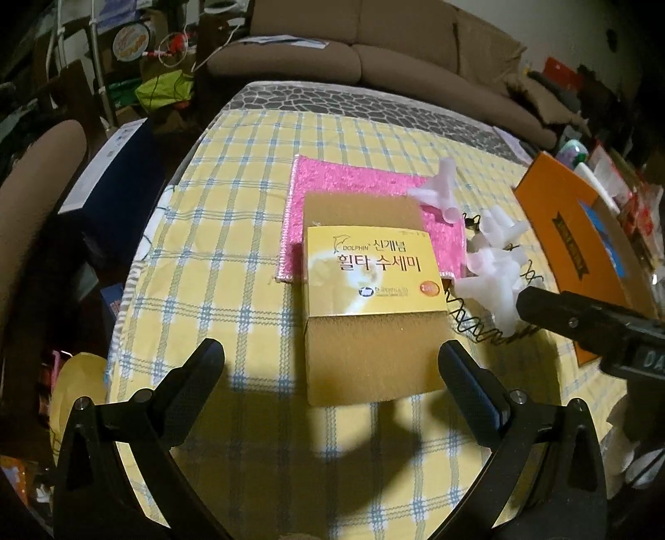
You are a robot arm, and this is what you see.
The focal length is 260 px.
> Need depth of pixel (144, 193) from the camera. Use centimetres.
~63.4 cm
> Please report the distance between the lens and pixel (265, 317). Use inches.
~6.6 in
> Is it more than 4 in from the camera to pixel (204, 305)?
yes
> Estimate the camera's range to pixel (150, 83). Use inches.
~26.6 in
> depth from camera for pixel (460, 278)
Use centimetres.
~19.5 cm
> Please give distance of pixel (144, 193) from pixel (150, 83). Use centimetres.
~58.7 cm
